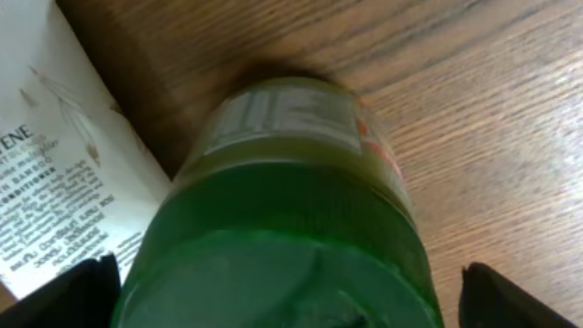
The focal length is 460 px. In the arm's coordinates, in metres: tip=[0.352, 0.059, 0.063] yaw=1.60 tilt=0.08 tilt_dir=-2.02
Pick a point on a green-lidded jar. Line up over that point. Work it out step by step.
Green-lidded jar: at (276, 286)
Spot straight below the gripper: (276, 288)
Offset right in the picture ≈ 0.001 m
Offset up in the picture ≈ 0.013 m
Picture right, in the arm's axes = (cos(yaw), sin(yaw)) = (cos(1.60), sin(1.60)) = (-0.029, 1.000)
Picture up, in the arm's axes = (-sin(yaw), cos(yaw)) = (-1.000, -0.029)
Move = offset right × picture right + offset up × picture up = 0.001 × (-0.029, 1.000) + 0.013 × (-1.000, -0.029) = (-0.013, 0.001) m
Goal = tip + move = (0.352, 0.059) + (-0.013, 0.001) = (0.339, 0.060) m
Length of the move = √((-0.013)² + 0.001²) = 0.013 m
Lined up already (within 0.02 m)? 0.013 < 0.02, so yes
